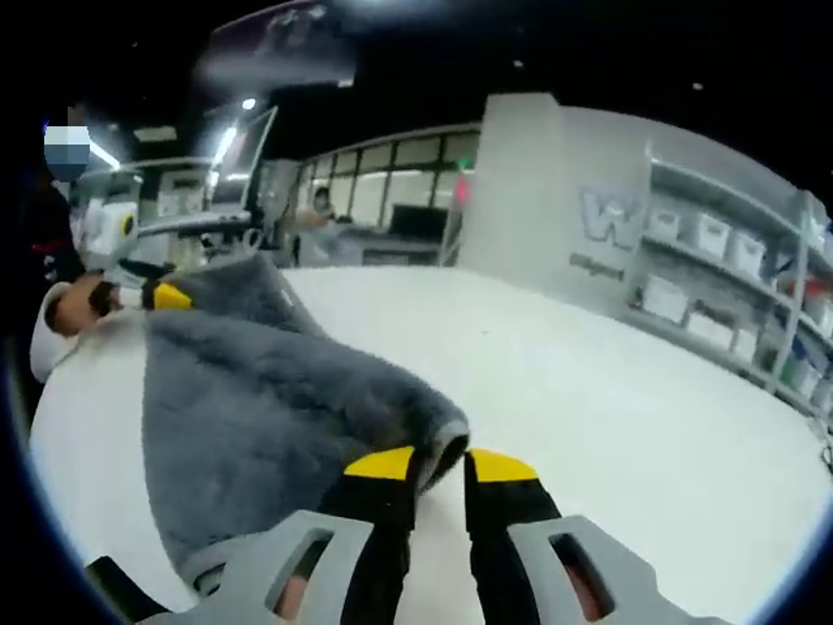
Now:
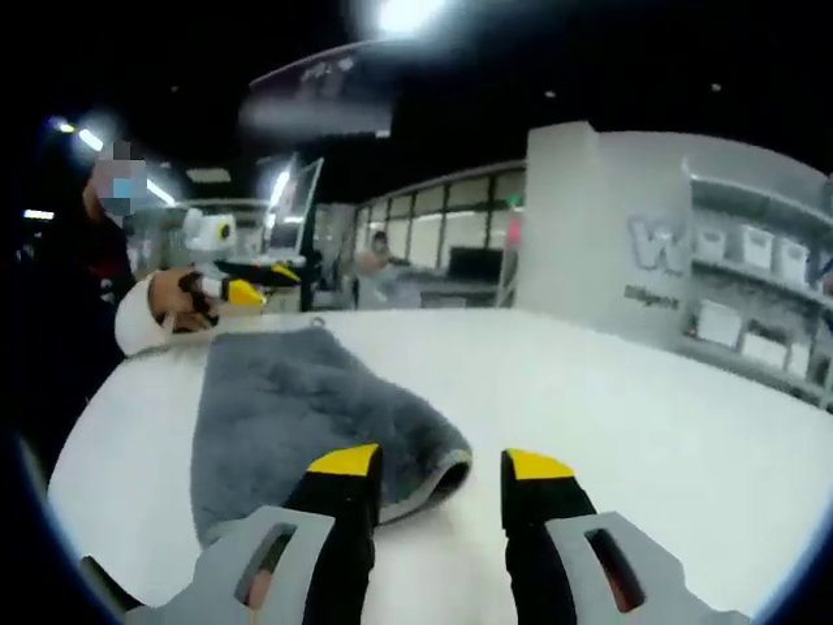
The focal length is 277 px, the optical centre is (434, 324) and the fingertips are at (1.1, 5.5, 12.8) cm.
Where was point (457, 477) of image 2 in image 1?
[455, 451]
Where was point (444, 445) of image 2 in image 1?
[439, 416]
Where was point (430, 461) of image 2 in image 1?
[426, 435]
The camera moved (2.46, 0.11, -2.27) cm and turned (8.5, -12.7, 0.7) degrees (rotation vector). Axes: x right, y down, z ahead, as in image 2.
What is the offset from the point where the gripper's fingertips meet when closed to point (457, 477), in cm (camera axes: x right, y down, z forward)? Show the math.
In image 1: (455, 451)
Lens distortion: noticeable, but triangulation still works here
With the camera's turn undone = (455, 451) rotated by (-8.5, 12.7, -0.7) degrees = (526, 512)
Disparity in x = 526 - 457 = 69 px
Pixels from centre = 526 - 434 = 92 px
Depth = (focal length × move right - pixels from centre × move ahead) / disparity = (277 × 2.46 - 92 × (-2.27)) / 69 = (681.42 - (-208.84)) / 69 = 890.26 / 69 = 12.9 cm
Right of the camera ≈ 1.2 cm
Down from the camera ≈ 8.0 cm
Offset = (right, down, depth) - fingertips = (1.2, 8.0, 12.9) - (1.1, 5.5, 12.8) = (0.1, 2.5, 0.1) cm
Between the fingers? no
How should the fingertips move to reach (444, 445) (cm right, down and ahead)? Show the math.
In image 1: (439, 416)
Lens distortion: small
With the camera's turn undone = (439, 416) rotated by (-8.5, 12.7, -0.7) degrees = (506, 468)
Disparity in x = 506 - 444 = 62 px
Pixels from centre = 506 - 434 = 72 px
Depth = (focal length × move right - pixels from centre × move ahead) / disparity = (277 × 2.46 - 72 × (-2.27)) / 62 = (681.42 - (-163.44)) / 62 = 844.86 / 62 = 13.6 cm
Right of the camera ≈ 0.5 cm
Down from the camera ≈ 6.4 cm
Offset = (right, down, depth) - fingertips = (0.5, 6.4, 13.6) - (1.1, 5.5, 12.8) = (-0.6, 0.9, 0.8) cm
Between the fingers? maybe
